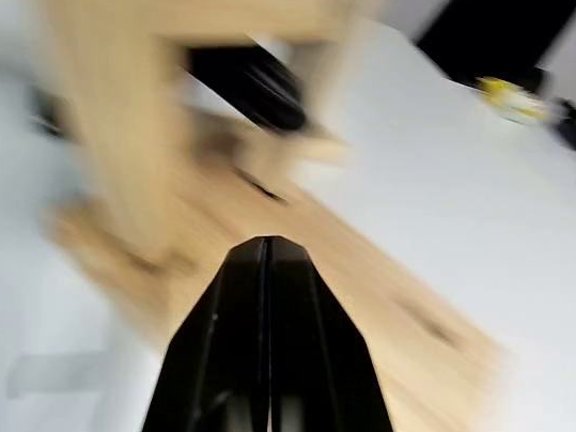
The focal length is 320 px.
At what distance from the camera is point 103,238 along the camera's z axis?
0.599 feet

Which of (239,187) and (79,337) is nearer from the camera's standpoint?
(79,337)

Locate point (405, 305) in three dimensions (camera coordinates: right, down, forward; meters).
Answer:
(0.082, 0.062, 0.227)

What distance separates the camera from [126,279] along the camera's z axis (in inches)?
6.73

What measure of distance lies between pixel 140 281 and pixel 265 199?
112mm

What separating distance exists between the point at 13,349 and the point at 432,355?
8.79 inches

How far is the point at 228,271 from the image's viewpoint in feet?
0.246

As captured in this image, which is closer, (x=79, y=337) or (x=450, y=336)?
(x=79, y=337)

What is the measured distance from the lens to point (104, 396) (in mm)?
133

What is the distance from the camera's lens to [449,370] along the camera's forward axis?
0.664 ft

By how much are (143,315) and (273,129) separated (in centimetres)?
11.6

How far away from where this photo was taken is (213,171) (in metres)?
0.252

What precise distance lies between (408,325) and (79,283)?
19.7cm

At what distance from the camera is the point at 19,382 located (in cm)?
12.6

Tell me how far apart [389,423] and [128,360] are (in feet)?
0.442

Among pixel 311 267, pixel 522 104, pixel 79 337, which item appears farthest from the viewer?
pixel 522 104

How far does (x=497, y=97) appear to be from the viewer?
0.609 metres

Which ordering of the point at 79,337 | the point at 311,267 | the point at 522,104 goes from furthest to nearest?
the point at 522,104, the point at 79,337, the point at 311,267

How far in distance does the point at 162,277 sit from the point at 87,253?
4.2cm

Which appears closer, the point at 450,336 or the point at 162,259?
the point at 162,259

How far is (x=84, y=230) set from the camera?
0.182 metres

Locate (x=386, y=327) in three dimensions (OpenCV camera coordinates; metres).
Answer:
(0.063, 0.071, 0.207)

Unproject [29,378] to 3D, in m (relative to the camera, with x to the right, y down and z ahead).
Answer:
(-0.107, 0.067, 0.128)
